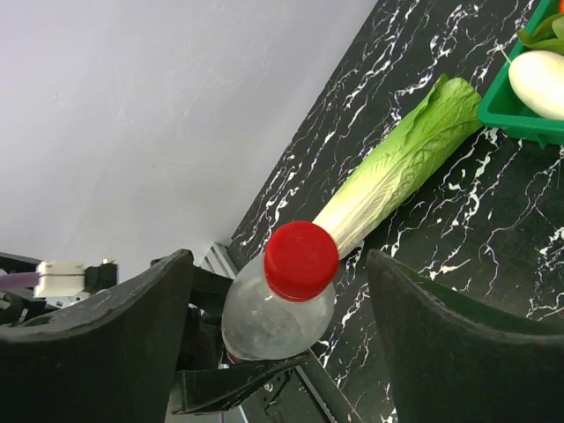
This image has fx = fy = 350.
Order point (435,327) and point (176,190) by distance to the camera: which is closest?
point (435,327)
What is the Euclidean distance between point (505,278) and point (232,173) in centimeters? Roughly is fine.
It comes to 57 cm.
Checking: how far is point (505,278) from my camera right now in centimeters? Roughly is fine.
About 36 cm from the camera.
Which is further off, point (232,173) or point (83,203)?
point (232,173)
